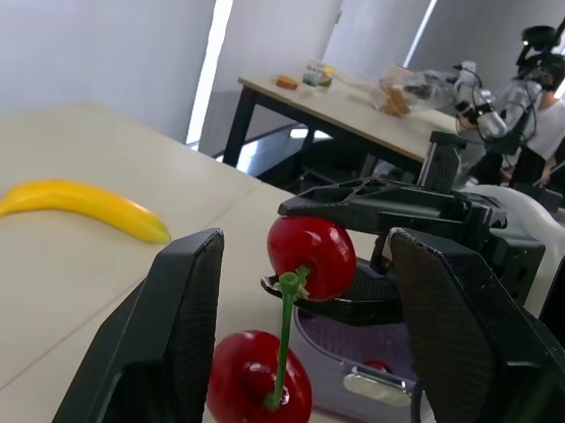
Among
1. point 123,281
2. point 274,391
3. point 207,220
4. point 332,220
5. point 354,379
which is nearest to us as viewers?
point 274,391

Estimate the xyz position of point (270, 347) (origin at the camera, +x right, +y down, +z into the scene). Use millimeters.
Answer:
(-3, 36, 104)

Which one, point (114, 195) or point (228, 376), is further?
point (114, 195)

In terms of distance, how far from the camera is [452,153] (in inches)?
6.94

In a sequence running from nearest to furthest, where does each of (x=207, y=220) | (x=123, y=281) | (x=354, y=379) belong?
(x=354, y=379), (x=123, y=281), (x=207, y=220)

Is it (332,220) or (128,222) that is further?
(128,222)

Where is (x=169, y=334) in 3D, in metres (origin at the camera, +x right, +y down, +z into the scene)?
(-0.017, 0.019, 0.060)

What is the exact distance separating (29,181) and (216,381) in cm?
48.0

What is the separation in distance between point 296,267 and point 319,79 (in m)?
1.41

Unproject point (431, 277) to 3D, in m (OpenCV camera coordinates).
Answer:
(0.030, 0.013, 0.080)

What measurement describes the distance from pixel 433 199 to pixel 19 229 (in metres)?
0.42

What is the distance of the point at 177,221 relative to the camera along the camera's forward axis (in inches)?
19.92

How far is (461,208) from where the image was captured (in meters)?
0.14

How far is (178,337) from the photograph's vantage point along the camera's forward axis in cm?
6.3

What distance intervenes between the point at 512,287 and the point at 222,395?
9.8 centimetres

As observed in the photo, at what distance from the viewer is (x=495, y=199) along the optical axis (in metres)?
0.15

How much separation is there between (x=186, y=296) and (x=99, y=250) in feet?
1.29

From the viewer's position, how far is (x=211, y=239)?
0.09m

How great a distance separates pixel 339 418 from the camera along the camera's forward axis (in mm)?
326

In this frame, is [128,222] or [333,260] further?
[128,222]

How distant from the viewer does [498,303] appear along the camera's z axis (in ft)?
0.22

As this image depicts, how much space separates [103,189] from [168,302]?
1.445 ft

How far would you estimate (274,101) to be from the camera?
1209 mm
